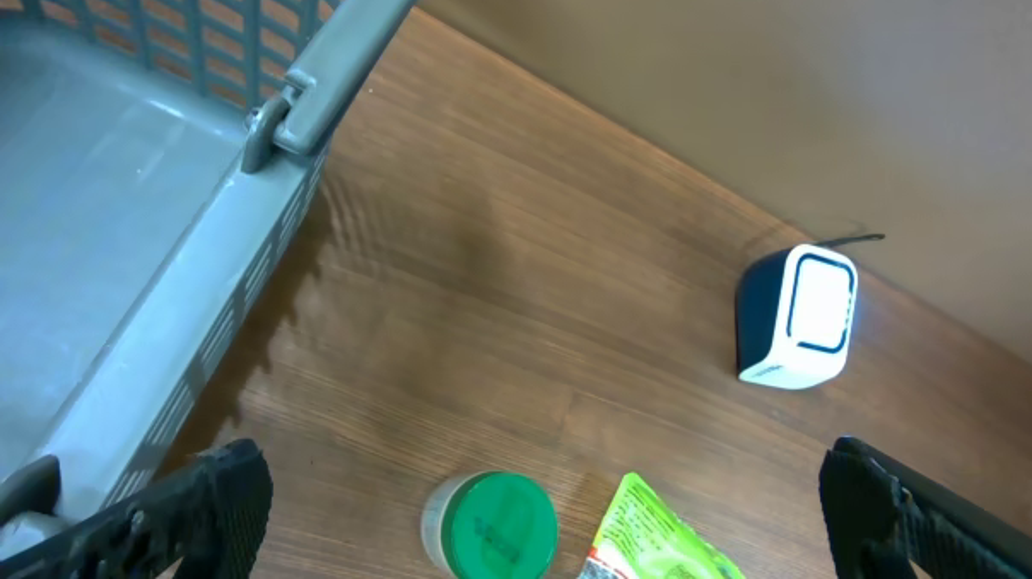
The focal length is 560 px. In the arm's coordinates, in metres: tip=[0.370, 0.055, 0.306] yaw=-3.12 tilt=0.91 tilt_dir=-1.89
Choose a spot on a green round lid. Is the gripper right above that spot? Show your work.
Green round lid: at (499, 528)
Spot straight below the gripper: (357, 487)
Error right in the picture ≈ 0.074 m
Error up in the picture ≈ -0.022 m
Picture right, in the arm's axes = (cos(yaw), sin(yaw)) = (cos(-3.12), sin(-3.12)) = (-1.000, -0.022)
Picture up, in the arm's axes = (-sin(yaw), cos(yaw)) = (0.022, -1.000)
Move = error right × picture right + error up × picture up = 0.074 × (-1.000, -0.022) + (-0.022) × (0.022, -1.000) = (-0.074, 0.020) m
New position = tip + move = (0.370, 0.055) + (-0.074, 0.020) = (0.296, 0.075) m
Length of the move = √((-0.074)² + 0.020²) = 0.077 m
Lined up (within 0.02 m)? 0.077 ≥ 0.02, so no
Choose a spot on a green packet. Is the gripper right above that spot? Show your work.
Green packet: at (646, 545)
Spot straight below the gripper: (357, 487)
Error right in the picture ≈ 0.210 m
Error up in the picture ≈ -0.039 m
Picture right, in the arm's axes = (cos(yaw), sin(yaw)) = (cos(-3.12), sin(-3.12)) = (-1.000, -0.022)
Picture up, in the arm's axes = (-sin(yaw), cos(yaw)) = (0.022, -1.000)
Move = error right × picture right + error up × picture up = 0.210 × (-1.000, -0.022) + (-0.039) × (0.022, -1.000) = (-0.211, 0.034) m
New position = tip + move = (0.370, 0.055) + (-0.211, 0.034) = (0.159, 0.089) m
Length of the move = √((-0.211)² + 0.034²) = 0.214 m
Lined up (within 0.02 m)? 0.214 ≥ 0.02, so no
